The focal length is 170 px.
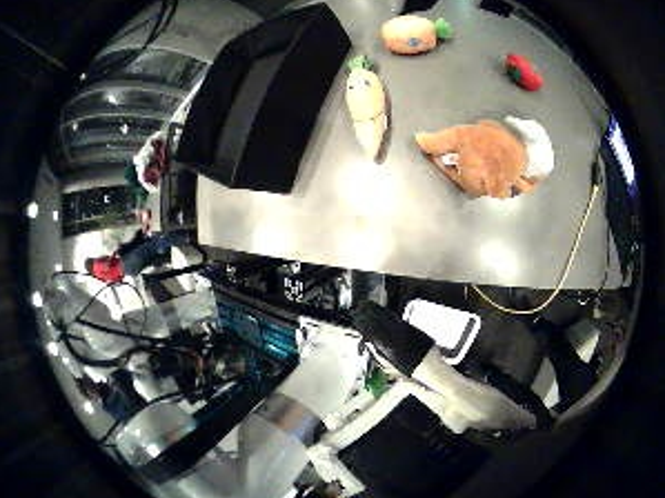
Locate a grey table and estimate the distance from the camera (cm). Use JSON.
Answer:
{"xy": [361, 218], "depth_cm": 27.9}

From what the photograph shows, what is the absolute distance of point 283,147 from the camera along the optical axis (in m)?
0.254

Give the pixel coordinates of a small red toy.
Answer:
(525,72)

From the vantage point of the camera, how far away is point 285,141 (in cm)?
25.0

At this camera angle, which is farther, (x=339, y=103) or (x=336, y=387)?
(x=339, y=103)

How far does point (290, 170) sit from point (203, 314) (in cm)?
49.4

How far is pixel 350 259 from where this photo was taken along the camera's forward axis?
30.0 cm

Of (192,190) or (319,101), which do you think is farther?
(192,190)

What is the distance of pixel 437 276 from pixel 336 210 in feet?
0.670

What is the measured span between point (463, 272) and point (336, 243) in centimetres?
22.1

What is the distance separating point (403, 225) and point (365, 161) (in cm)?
12.5

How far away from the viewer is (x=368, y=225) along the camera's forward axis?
27.6cm

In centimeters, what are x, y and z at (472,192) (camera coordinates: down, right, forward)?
(-7.2, 17.9, 16.6)

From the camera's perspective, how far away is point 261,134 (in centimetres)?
20.3

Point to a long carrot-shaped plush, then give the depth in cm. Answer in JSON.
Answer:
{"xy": [368, 103], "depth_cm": 19.0}

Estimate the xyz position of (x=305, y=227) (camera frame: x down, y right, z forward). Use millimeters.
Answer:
(-42, -54, 331)

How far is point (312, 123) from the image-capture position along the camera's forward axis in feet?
0.912

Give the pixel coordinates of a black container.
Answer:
(261, 96)

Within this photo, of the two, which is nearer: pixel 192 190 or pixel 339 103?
pixel 339 103

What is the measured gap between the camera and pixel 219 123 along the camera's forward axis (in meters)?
0.375

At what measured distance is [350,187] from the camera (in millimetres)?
279
